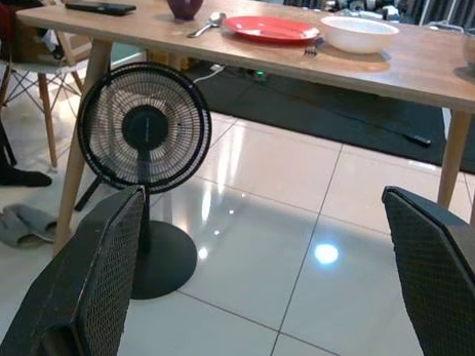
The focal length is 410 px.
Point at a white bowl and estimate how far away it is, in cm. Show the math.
Location: (354, 35)
Opposite edges: (327, 31), (391, 40)
Apparent size = sqrt((391 - 327)**2 + (40 - 31)**2) = 65 px
Real size ~ 12.5 cm
Depth = focal length * real size / apparent size = 410 * 12.5 / 65 = 78.8 cm
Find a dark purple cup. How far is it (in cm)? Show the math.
Location: (185, 1)
Opposite edges: (167, 1), (202, 5)
Apparent size = sqrt((202 - 167)**2 + (5 - 1)**2) = 35 px
Real size ~ 8.1 cm
Depth = focal length * real size / apparent size = 410 * 8.1 / 35 = 94.9 cm
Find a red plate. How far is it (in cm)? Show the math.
Location: (258, 28)
Opposite edges: (227, 27), (319, 32)
Apparent size = sqrt((319 - 227)**2 + (32 - 27)**2) = 92 px
Real size ~ 19.8 cm
Depth = focal length * real size / apparent size = 410 * 19.8 / 92 = 88.2 cm
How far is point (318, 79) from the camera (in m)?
0.74
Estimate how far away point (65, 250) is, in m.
0.08
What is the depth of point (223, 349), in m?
0.97
